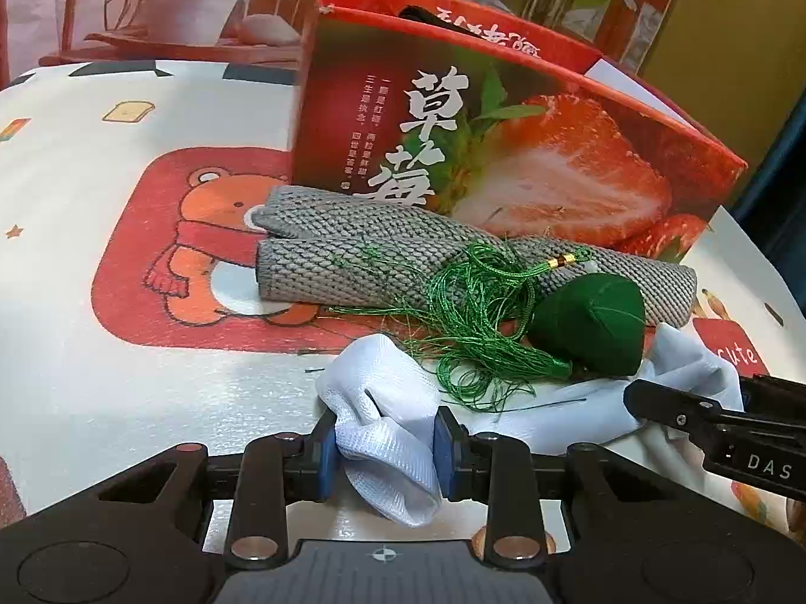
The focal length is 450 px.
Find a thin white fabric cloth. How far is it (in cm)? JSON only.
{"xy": [388, 416], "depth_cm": 13.8}
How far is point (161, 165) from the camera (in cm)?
26.9
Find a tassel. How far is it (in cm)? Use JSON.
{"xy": [485, 311], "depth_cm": 21.2}
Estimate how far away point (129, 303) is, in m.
0.190
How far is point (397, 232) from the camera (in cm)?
21.7
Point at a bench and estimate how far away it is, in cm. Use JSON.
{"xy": [66, 291], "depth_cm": 18.3}
